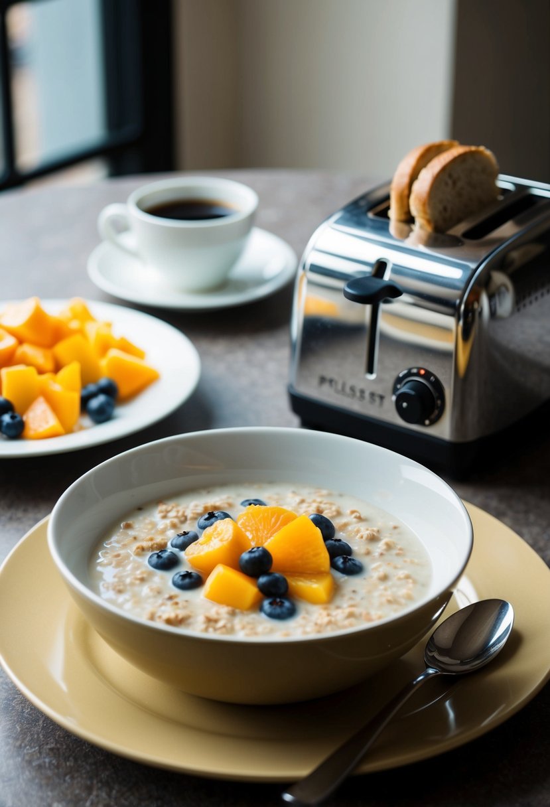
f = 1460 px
1. need width of the cubed fruit at column 217, row 546
About 2.6 centimeters, judging by the image.
2. Set the gripper width for the coffee cup at column 183, row 228: how wide is it?
Close to 10.3 centimeters.
3. what length is the bowl of oatmeal at column 261, row 559
It comes to about 17.5 centimeters.
4. Is it the cubed fruit at column 217, row 546 or the coffee cup at column 183, row 228 that's farther from the camera?
The coffee cup is farther.
5. Can u tell how long the white saucer at column 238, row 288 is
close to 14.0 centimeters
